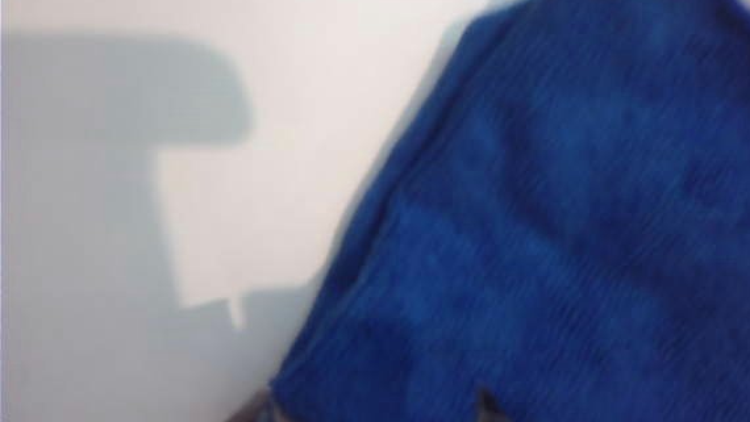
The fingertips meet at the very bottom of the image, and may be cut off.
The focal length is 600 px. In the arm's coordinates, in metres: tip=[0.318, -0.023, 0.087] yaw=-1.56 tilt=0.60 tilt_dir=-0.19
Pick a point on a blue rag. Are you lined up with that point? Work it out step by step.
Blue rag: pixel (605, 251)
Where the gripper would land, going straight down: (365, 353)
Offset right in the image ≈ 0.060 m
Offset up in the image ≈ 0.023 m
Image right, in the arm's axes = (cos(yaw), sin(yaw)) = (cos(-1.56), sin(-1.56)) = (0.011, -1.000)
Image up, in the arm's axes = (-sin(yaw), cos(yaw)) = (1.000, 0.011)
Move = offset right × image right + offset up × image up = 0.060 × (0.011, -1.000) + 0.023 × (1.000, 0.011) = (0.024, -0.060) m
Target = tip + move = (0.318, -0.023) + (0.024, -0.060) = (0.342, -0.083) m
Length of the move = √(0.024² + (-0.060)²) = 0.065 m
Lined up (within 0.02 m)? 0.065 ≥ 0.02, so no
